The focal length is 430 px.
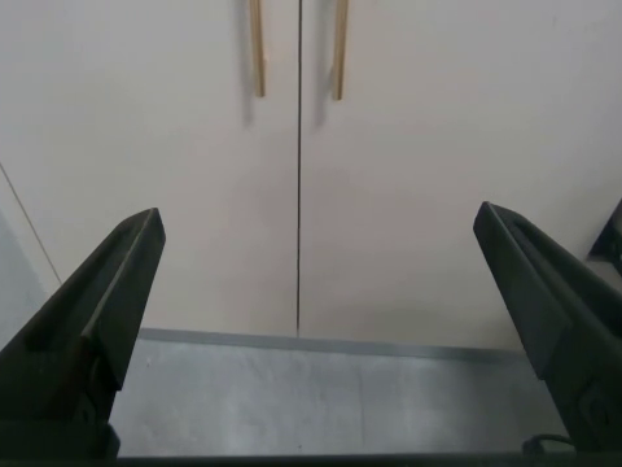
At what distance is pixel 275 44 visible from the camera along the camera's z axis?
1.399 ft

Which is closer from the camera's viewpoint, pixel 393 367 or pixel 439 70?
pixel 439 70

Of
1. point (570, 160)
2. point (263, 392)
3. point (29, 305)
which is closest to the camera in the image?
point (570, 160)

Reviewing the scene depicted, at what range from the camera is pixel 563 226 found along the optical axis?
55.8 cm

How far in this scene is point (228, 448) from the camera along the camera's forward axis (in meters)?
0.69

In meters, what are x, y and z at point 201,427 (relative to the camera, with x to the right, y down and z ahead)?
(-0.190, 0.336, 0.711)

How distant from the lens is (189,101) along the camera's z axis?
46.8 cm

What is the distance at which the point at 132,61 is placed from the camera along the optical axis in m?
0.44

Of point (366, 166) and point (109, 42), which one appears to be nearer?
point (109, 42)

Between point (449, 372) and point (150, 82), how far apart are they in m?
0.71

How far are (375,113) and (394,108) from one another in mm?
21

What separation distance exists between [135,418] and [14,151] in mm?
482

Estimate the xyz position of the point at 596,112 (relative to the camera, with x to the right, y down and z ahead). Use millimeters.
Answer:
(304, -129, 460)

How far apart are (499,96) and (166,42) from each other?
35.3 cm

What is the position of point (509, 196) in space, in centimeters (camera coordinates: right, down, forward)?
(24.6, -4.5, 53.2)

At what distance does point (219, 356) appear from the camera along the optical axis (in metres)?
0.81

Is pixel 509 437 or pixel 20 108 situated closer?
pixel 20 108

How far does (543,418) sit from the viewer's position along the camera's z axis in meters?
0.74

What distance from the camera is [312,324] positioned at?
2.326 ft

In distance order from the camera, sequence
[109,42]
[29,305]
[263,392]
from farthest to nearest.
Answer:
[263,392] → [29,305] → [109,42]

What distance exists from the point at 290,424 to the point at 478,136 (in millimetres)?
548

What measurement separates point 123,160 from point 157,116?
0.08 meters

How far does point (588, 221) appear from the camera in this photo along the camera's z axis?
0.55 meters
